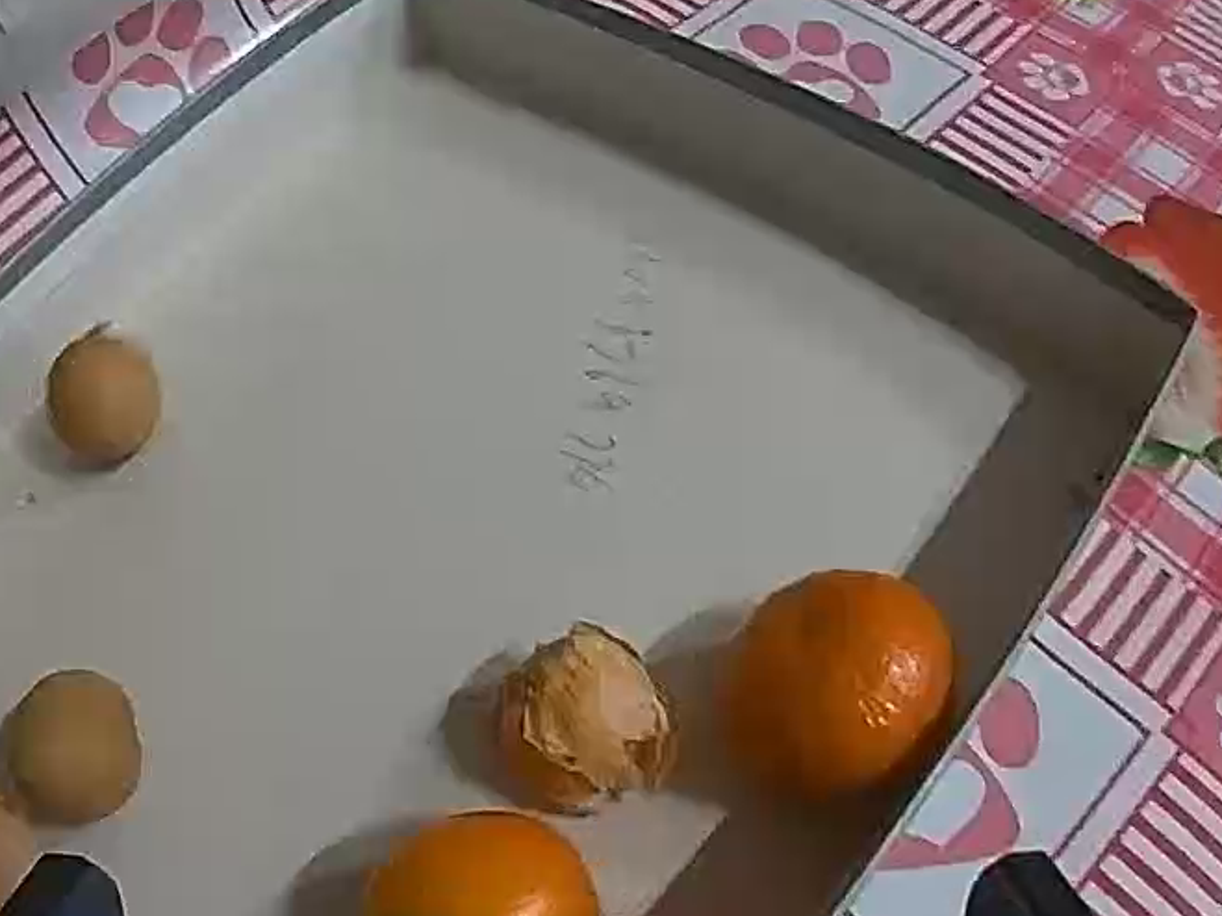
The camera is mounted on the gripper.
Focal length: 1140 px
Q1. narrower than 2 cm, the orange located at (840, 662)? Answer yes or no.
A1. No.

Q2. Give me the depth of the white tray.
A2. 24 cm.

